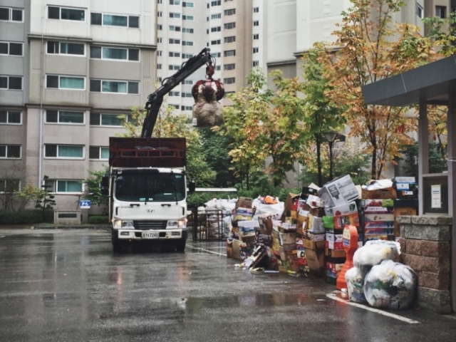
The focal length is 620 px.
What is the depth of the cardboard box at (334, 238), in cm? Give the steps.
Edge pixels: (325, 237), (342, 238)
True span ≈ 30.2 cm
Span in the image = √((342 − 325)² + (238 − 237)²) = 17 px
Distance from the camera = focal length × true span / span in the image = 620 × 30.2 / 17 = 1101.4 cm
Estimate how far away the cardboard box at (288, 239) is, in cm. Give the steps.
Edge pixels: (279, 238), (296, 238)
True span ≈ 34.3 cm
Span in the image = 296 − 279 = 17 px
Distance from the camera = focal length × true span / span in the image = 620 × 34.3 / 17 = 1250.9 cm
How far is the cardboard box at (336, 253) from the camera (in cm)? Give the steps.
Edge pixels: (324, 252), (345, 253)
True span ≈ 37.8 cm
Span in the image = √((345 − 324)² + (253 − 252)²) = 21 px
Distance from the camera = focal length × true span / span in the image = 620 × 37.8 / 21 = 1116.0 cm
